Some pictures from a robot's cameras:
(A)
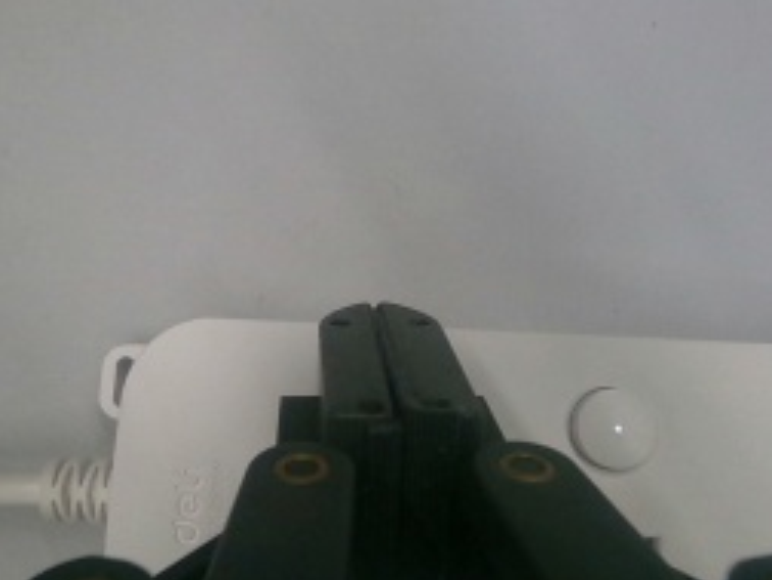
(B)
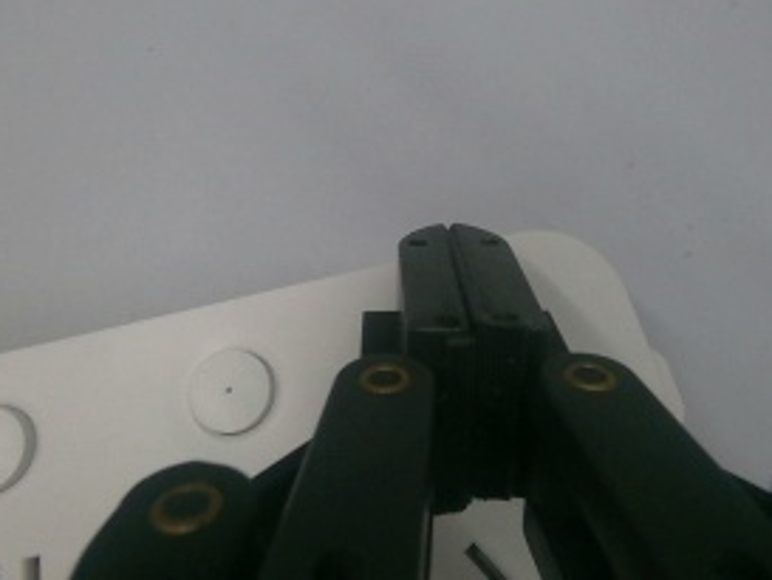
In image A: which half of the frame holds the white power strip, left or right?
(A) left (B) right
(B) right

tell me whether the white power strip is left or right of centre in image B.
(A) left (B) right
(A) left

